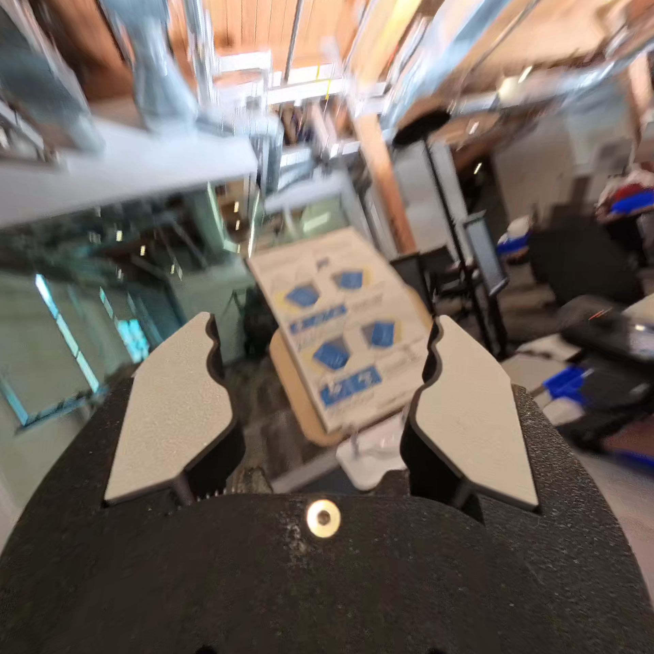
How far away from the viewer does the spot at pixel 431,623 sit?
Options: 0.04 m | 0.33 m | 0.16 m | 0.08 m
0.04 m
Tell me how much more distant the spot at pixel 45,420 is than the spot at pixel 302,259.
Options: 2.60 m | 1.62 m
2.60 m
What is the distance between the camera and the spot at pixel 125,239?
Options: 6.22 m | 3.90 m
3.90 m
depth from camera for the spot at pixel 352,244
Options: 0.47 m | 0.98 m | 0.68 m | 0.32 m
0.68 m
